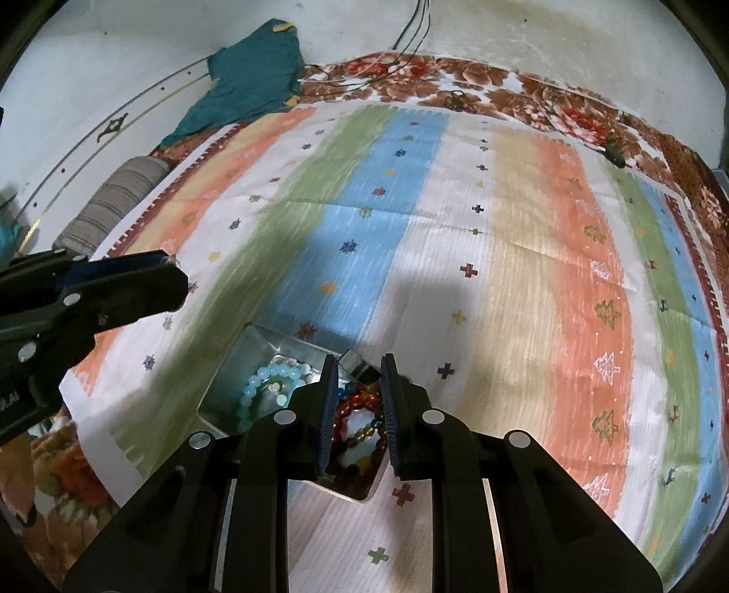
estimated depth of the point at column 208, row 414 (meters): 0.181
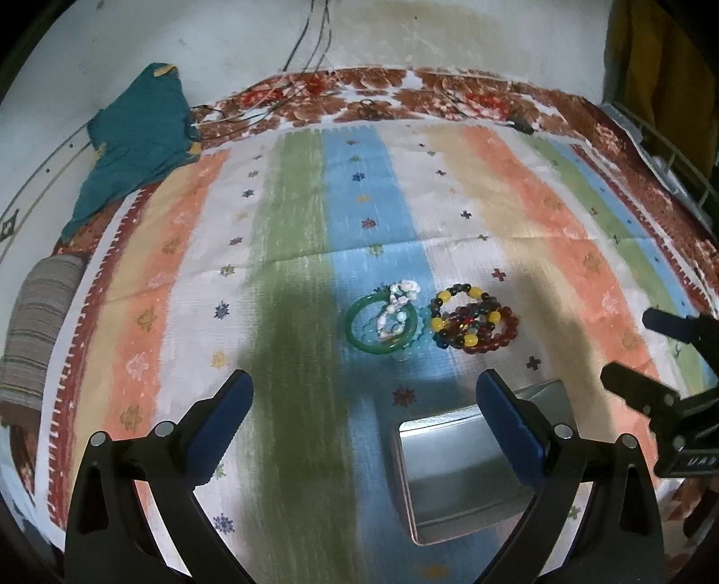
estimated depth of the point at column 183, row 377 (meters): 0.247
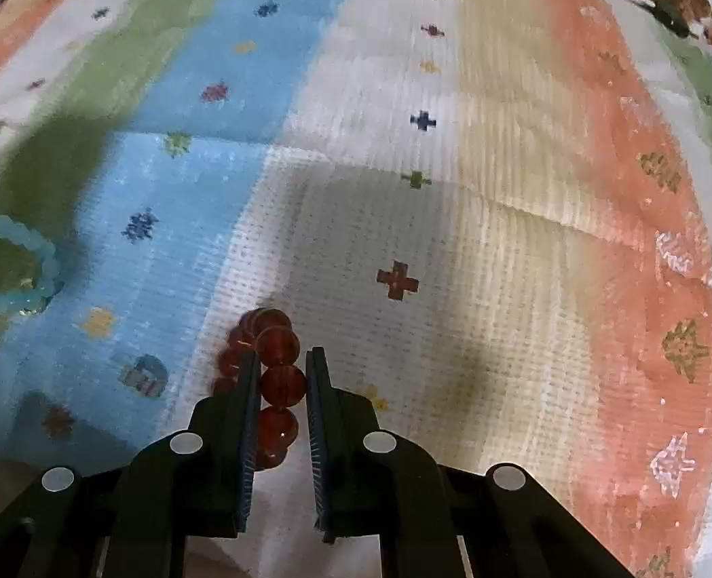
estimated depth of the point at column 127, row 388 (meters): 0.173
